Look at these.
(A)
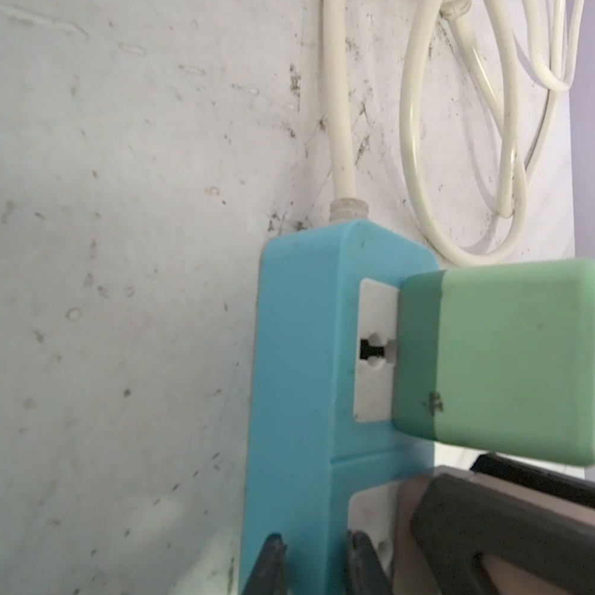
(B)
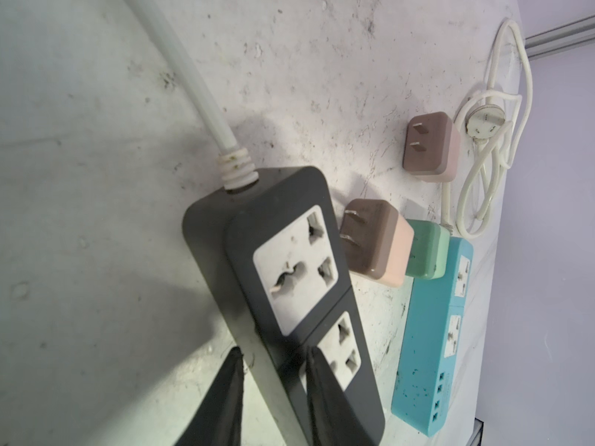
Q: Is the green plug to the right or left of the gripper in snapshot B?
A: right
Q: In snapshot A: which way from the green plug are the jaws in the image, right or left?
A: left
